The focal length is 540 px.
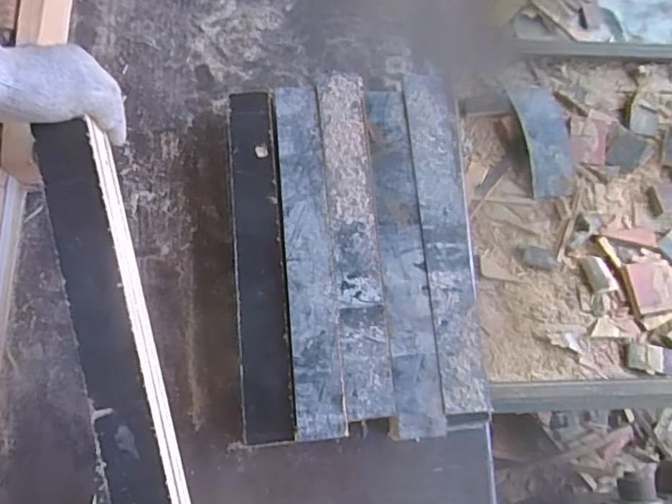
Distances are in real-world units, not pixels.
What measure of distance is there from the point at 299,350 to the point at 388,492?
0.177 meters

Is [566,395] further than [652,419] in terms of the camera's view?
No

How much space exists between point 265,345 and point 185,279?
0.442 ft

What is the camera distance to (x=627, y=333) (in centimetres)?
68.2

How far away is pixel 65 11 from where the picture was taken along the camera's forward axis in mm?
682

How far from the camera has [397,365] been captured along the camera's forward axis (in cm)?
53.7

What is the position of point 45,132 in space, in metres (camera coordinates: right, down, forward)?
(-0.245, -0.101, 0.460)

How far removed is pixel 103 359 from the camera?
0.442m

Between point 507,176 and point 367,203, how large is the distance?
10.31 inches

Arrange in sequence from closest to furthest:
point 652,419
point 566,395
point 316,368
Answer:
point 316,368 < point 566,395 < point 652,419

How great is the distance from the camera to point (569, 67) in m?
0.788

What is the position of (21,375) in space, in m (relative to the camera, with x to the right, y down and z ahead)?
(-0.329, 0.130, 0.570)

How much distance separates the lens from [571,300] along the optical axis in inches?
27.31

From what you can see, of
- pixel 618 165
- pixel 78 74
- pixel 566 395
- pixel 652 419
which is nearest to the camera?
pixel 78 74

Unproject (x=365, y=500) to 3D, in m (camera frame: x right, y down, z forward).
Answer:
(0.029, 0.252, 0.552)

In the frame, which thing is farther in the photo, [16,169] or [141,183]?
[141,183]

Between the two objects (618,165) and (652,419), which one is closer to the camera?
(618,165)

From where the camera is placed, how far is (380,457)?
566 millimetres

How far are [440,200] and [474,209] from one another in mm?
155

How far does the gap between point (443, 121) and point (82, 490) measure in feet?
1.779

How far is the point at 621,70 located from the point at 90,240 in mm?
751

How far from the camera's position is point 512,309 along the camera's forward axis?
0.683 metres

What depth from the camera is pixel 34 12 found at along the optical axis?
25.01 inches
